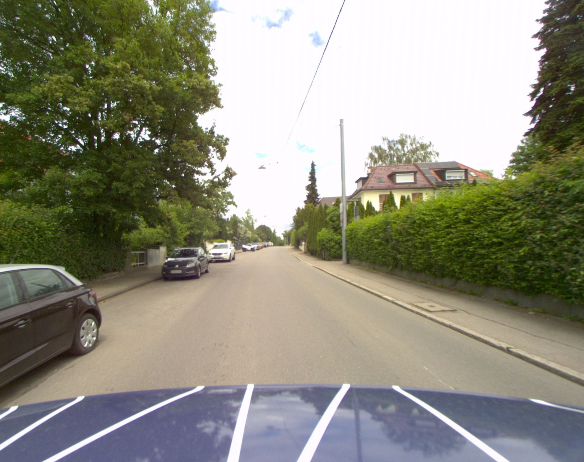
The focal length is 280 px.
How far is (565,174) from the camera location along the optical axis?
593 cm

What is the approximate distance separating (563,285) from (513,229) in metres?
1.33

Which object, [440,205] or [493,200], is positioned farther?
[440,205]

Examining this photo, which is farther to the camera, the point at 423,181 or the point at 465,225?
the point at 423,181

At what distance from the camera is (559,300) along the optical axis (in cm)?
569

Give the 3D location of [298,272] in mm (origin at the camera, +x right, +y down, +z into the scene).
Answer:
(230, 2328, 15964)

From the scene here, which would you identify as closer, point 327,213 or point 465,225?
point 465,225

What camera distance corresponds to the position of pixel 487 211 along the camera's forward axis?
7161 mm

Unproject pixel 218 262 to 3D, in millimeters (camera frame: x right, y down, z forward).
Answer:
(-6582, 2732, 23785)

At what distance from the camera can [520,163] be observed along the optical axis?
1636 inches

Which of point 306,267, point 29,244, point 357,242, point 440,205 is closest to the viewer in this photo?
point 29,244

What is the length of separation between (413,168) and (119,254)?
38065 mm

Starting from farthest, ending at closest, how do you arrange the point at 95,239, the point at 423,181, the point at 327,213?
the point at 423,181
the point at 327,213
the point at 95,239

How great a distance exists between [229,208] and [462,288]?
136 feet

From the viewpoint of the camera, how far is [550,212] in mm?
5736

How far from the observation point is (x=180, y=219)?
25824 millimetres

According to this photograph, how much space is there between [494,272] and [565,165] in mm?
2309

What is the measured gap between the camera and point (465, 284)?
8.06 metres

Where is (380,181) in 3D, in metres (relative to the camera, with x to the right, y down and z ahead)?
(10.67, -6.11, 38.05)

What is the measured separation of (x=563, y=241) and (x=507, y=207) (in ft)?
3.99

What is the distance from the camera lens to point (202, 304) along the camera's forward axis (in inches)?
298

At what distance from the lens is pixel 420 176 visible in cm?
3917

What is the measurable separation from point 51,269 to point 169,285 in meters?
4.23
